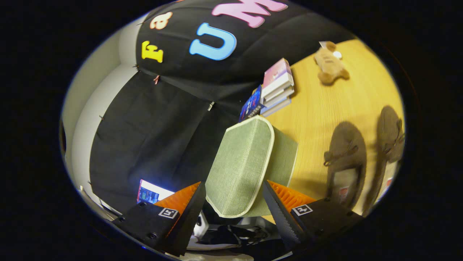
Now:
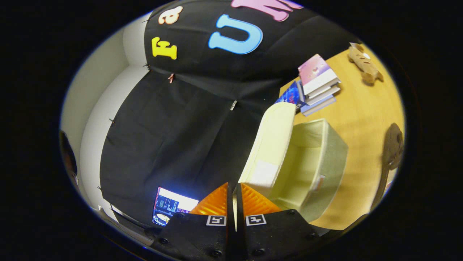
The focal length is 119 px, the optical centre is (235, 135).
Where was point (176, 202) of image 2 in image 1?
[157, 194]
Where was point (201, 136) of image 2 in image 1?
[180, 134]
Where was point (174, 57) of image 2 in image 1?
[160, 60]
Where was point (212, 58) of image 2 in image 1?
[192, 63]
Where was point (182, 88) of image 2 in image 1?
[165, 90]
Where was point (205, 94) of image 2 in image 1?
[186, 95]
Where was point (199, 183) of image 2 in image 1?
[177, 177]
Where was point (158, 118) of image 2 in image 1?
[143, 117]
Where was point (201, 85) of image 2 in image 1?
[183, 87]
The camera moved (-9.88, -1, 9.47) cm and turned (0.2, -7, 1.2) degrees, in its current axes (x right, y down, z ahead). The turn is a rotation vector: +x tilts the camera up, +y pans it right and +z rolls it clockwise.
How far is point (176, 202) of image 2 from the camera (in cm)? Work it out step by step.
In image 1: (157, 194)
Lens distortion: too large to triangulate
Depth by eye ≈ 64.1 cm
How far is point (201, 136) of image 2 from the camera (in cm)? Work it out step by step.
In image 1: (180, 134)
Lens distortion: too large to triangulate
Depth by eye ≈ 97.8 cm
